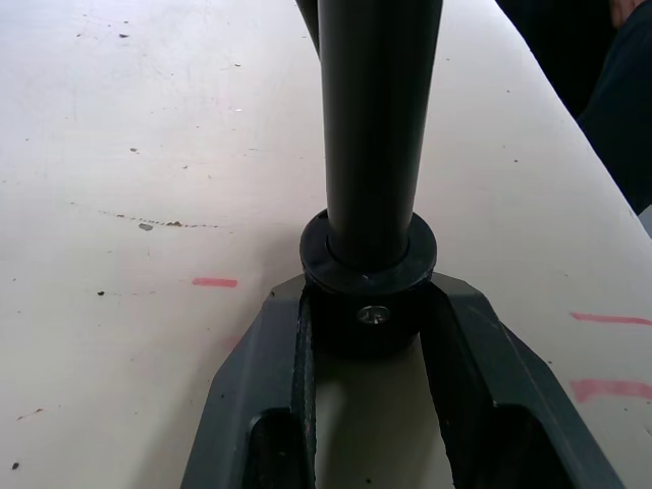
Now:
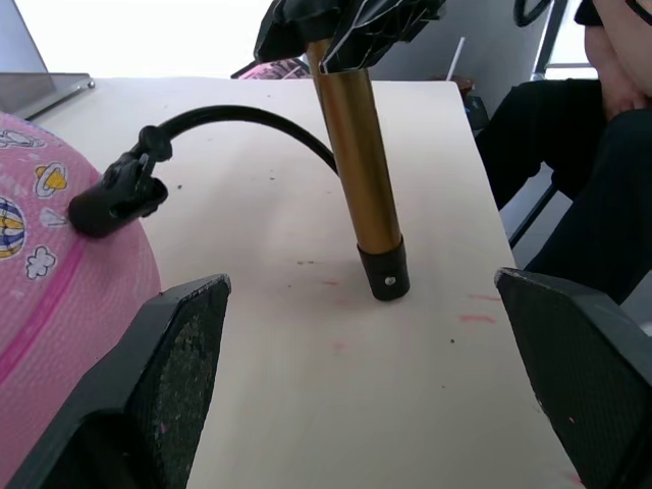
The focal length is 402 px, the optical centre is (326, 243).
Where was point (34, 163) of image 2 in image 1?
out of view
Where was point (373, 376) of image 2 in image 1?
out of view
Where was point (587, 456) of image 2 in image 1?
on the gripper
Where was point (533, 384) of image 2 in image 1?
on the gripper
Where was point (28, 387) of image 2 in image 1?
out of view
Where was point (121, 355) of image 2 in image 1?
on the gripper
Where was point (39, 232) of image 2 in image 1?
out of view
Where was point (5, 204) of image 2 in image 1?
out of view
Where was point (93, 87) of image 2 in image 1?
out of view
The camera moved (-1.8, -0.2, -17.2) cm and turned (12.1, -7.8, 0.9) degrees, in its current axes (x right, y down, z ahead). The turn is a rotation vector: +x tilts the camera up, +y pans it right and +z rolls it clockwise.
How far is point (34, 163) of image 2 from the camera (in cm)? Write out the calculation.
Match in image 1: out of view, so can't triangulate
Depth by eye ≈ 12.6 cm
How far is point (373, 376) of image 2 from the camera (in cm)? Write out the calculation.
Match in image 1: out of view, so can't triangulate
Depth by eye ≈ 21.9 cm
